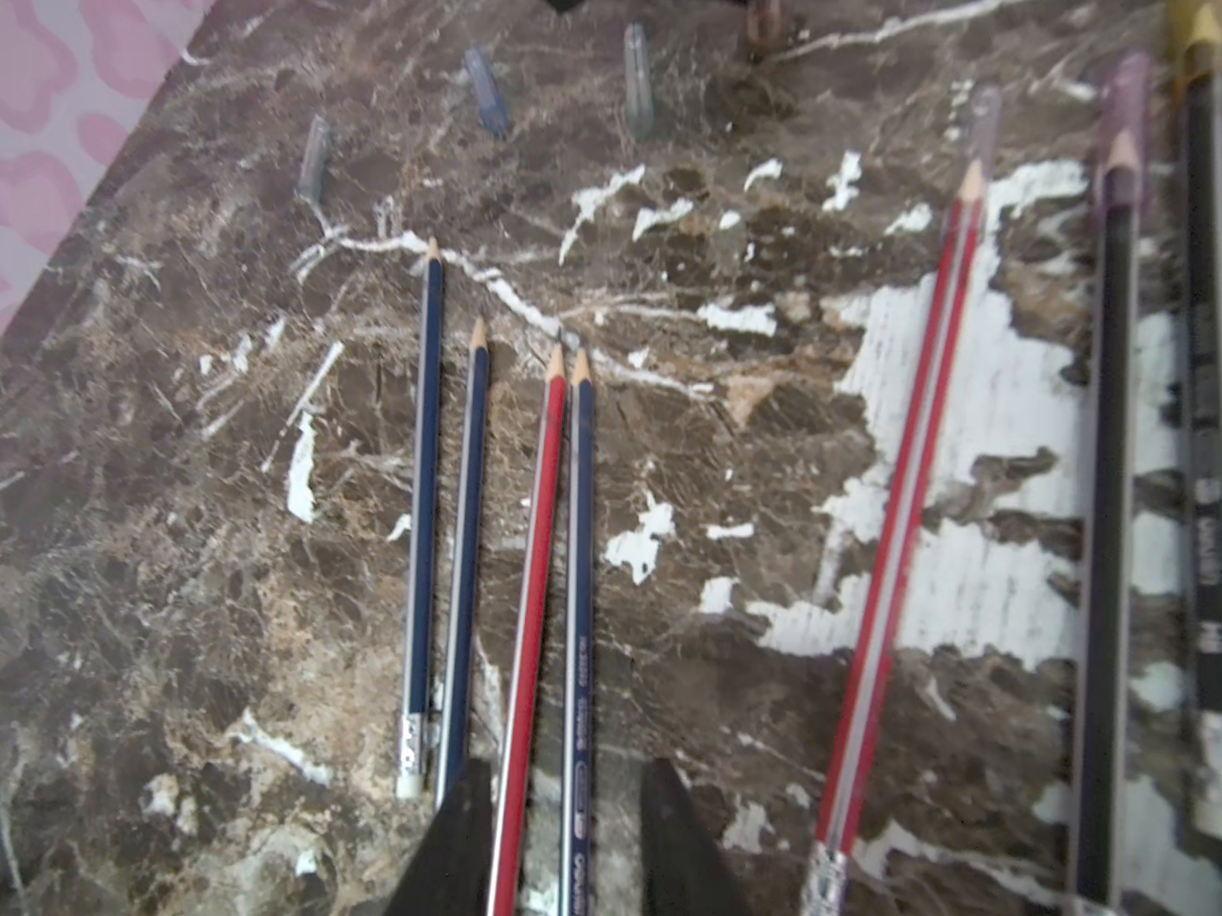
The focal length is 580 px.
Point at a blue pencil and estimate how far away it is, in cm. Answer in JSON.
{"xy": [424, 488], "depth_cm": 18.5}
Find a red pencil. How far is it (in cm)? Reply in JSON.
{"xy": [540, 541], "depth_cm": 16.4}
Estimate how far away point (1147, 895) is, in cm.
10.4
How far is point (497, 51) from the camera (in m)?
0.263
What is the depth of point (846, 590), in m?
0.137
